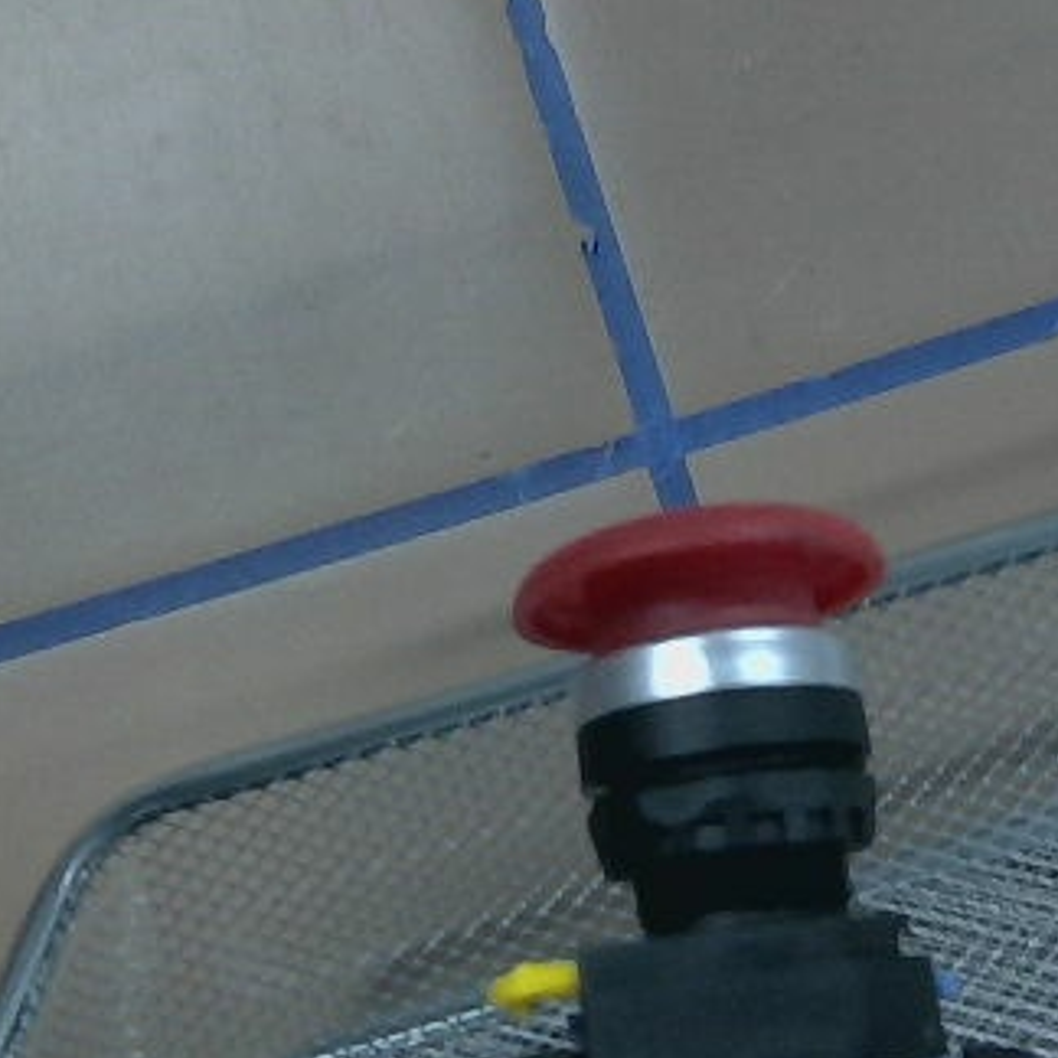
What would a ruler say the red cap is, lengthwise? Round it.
Approximately 0.04m.
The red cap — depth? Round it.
Approximately 0.16m.
